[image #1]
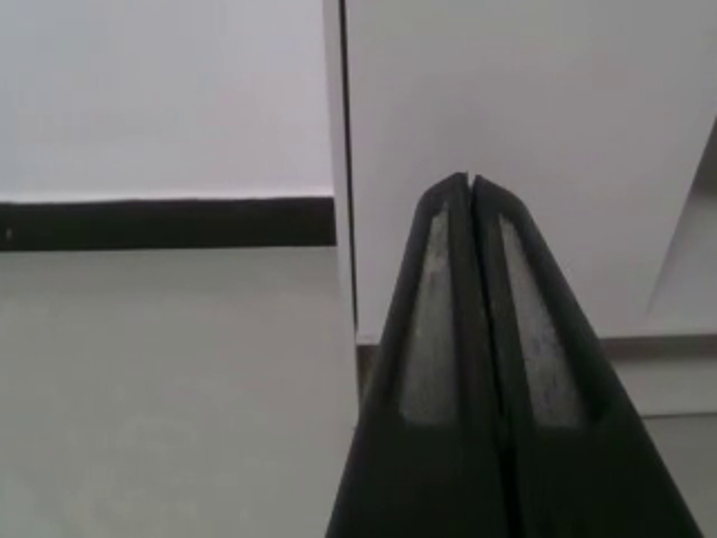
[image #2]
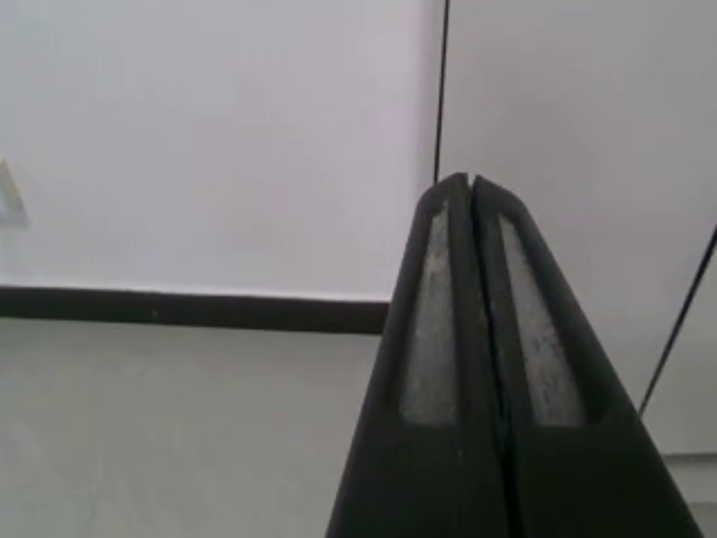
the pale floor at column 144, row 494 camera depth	103.3 cm.
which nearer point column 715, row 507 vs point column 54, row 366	Point column 715, row 507.
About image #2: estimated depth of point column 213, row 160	97.7 cm.
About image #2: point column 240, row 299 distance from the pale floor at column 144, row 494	31.0 cm.
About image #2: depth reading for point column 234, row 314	119.3 cm.
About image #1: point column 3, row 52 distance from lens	75.1 cm.
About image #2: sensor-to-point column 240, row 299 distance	116.8 cm.
